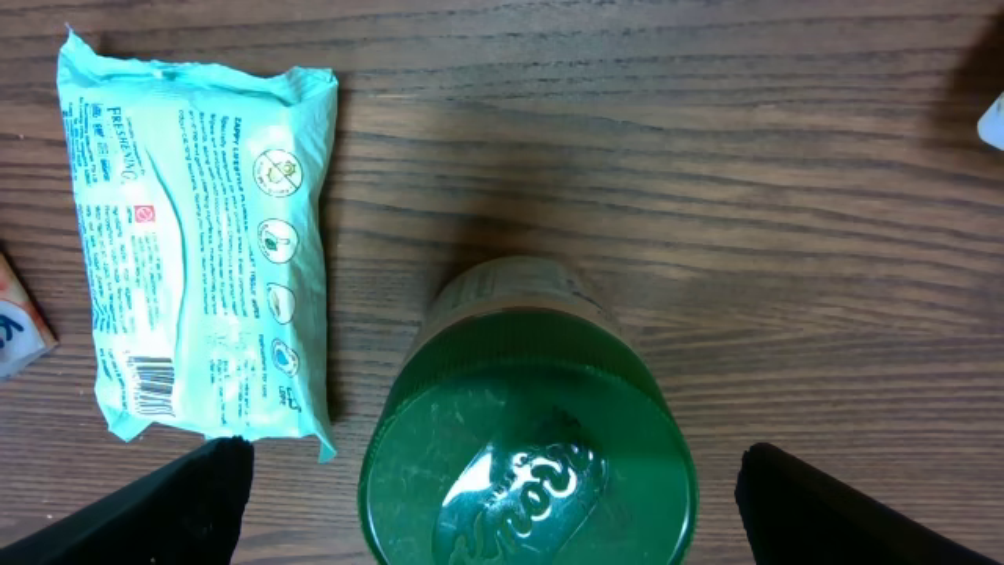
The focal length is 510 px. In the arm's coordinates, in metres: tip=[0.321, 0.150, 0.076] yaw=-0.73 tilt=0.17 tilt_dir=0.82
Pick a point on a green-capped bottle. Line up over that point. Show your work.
Green-capped bottle: at (526, 424)
Where the gripper would land: (496, 466)
Offset right in the image ≈ 0.005 m
Offset up in the image ≈ 0.012 m
Image right, in the arm's axes = (cos(yaw), sin(yaw)) = (cos(-0.73), sin(-0.73)) = (0.745, -0.667)
Image up, in the arm's axes = (-sin(yaw), cos(yaw)) = (0.667, 0.745)
Move = offset right × image right + offset up × image up = 0.005 × (0.745, -0.667) + 0.012 × (0.667, 0.745) = (0.012, 0.006) m
Goal = tip + move = (0.321, 0.150) + (0.012, 0.006) = (0.333, 0.156) m
Length of the move = √(0.012² + 0.006²) = 0.013 m
Already lined up (within 0.02 m)? 0.013 < 0.02, so yes
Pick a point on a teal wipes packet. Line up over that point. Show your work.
Teal wipes packet: at (204, 236)
Where the gripper would land: (496, 466)
Offset right in the image ≈ -0.087 m
Offset up in the image ≈ 0.032 m
Image right, in the arm's axes = (cos(yaw), sin(yaw)) = (cos(-0.73), sin(-0.73)) = (0.745, -0.667)
Image up, in the arm's axes = (-sin(yaw), cos(yaw)) = (0.667, 0.745)
Move = offset right × image right + offset up × image up = -0.087 × (0.745, -0.667) + 0.032 × (0.667, 0.745) = (-0.043, 0.082) m
Goal = tip + move = (0.321, 0.150) + (-0.043, 0.082) = (0.278, 0.232) m
Length of the move = √((-0.043)² + 0.082²) = 0.093 m
Already lined up (within 0.02 m)? 0.093 ≥ 0.02, so no
